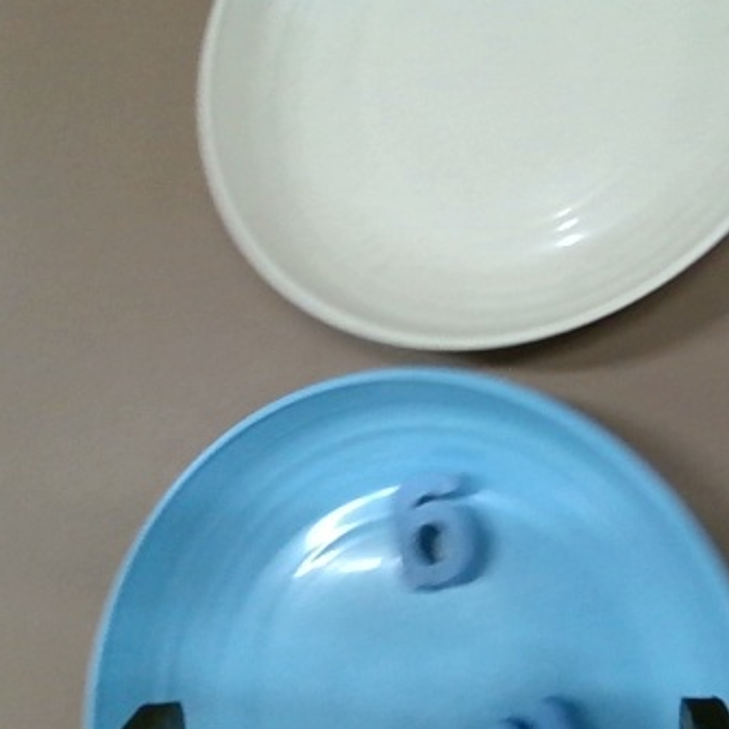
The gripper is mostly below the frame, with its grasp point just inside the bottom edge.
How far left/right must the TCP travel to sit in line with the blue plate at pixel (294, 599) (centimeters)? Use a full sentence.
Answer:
Centering the tool tip on the blue plate at pixel (294, 599) calls for a sideways translation of 4.8 cm to the left.
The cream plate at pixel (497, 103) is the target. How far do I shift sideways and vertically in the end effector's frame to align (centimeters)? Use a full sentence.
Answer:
The in-plane displacement from the gripper axis to the cream plate at pixel (497, 103) amounts to 1.4 cm to the right and 14.1 cm up.
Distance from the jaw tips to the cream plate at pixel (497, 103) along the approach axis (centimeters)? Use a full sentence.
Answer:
In the pointing direction, the distance still to close between the jaws and the cream plate at pixel (497, 103) is 11.4 cm.
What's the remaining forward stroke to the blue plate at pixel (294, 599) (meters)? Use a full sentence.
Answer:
Along where the gripper points, the separation between its tips and the blue plate at pixel (294, 599) is 0.093 m.
